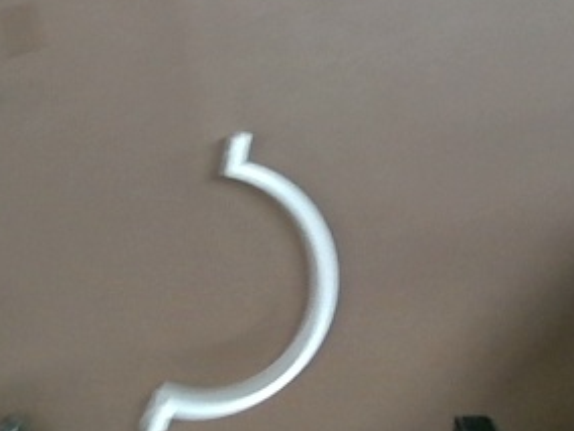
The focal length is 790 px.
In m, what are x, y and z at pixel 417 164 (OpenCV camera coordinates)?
(0.090, -0.036, 0.546)

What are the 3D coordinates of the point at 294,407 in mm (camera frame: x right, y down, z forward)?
(4, 128, 539)

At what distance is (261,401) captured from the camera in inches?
20.97

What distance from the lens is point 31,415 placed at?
0.494m

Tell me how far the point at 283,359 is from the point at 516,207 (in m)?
0.199

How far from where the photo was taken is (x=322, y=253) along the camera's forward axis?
0.519 meters

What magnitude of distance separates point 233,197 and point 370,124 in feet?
0.351

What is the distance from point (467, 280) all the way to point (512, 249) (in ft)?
0.133

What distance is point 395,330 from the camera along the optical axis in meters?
0.553

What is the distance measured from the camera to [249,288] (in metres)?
0.523

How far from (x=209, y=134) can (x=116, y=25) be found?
0.091m

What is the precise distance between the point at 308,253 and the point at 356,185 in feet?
0.188

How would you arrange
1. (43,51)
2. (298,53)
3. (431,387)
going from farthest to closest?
(431,387) > (298,53) > (43,51)

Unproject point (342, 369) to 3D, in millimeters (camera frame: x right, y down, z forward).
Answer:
(37, 103, 545)

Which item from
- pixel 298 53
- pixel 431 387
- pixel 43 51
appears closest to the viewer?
pixel 43 51

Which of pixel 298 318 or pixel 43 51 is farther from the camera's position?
pixel 298 318

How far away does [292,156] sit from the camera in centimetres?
52.3

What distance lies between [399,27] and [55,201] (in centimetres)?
25.7

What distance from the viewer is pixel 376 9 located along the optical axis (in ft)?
1.735

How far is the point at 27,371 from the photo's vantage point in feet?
1.612

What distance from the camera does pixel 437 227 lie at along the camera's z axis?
1.820 feet

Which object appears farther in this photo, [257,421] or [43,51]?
[257,421]

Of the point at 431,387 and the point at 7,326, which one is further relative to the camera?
the point at 431,387
